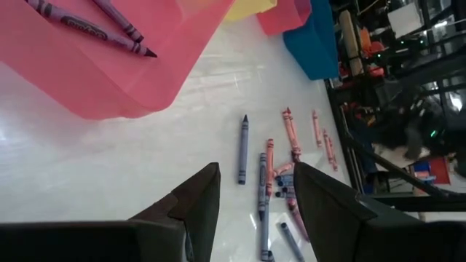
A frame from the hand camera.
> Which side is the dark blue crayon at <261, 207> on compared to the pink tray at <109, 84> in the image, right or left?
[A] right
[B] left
A
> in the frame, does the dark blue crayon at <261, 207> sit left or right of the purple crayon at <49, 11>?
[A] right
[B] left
A
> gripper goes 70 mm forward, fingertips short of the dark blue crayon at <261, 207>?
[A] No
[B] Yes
B
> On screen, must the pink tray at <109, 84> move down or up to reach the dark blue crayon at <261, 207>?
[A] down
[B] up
A
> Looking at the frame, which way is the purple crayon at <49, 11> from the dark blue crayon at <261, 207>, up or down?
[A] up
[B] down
A
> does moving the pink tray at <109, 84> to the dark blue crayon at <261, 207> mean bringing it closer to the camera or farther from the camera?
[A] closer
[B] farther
B
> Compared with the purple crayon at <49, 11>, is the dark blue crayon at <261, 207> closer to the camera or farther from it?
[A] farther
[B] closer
A
